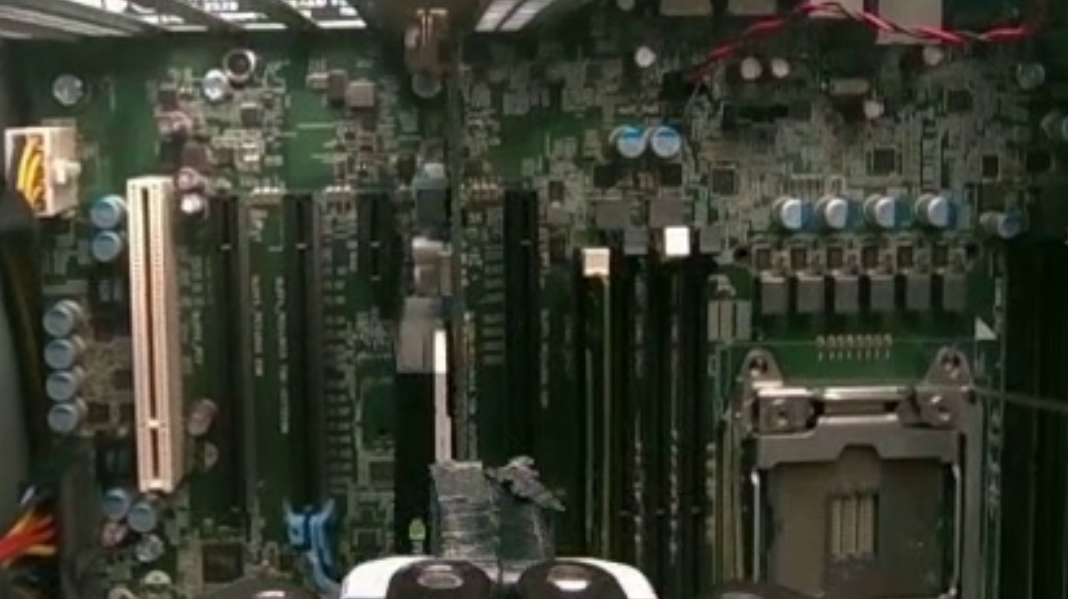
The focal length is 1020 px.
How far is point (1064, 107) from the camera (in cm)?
28.8
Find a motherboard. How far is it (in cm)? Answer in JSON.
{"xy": [667, 258], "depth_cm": 27.3}
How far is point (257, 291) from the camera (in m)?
0.288
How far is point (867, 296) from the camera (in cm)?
28.6
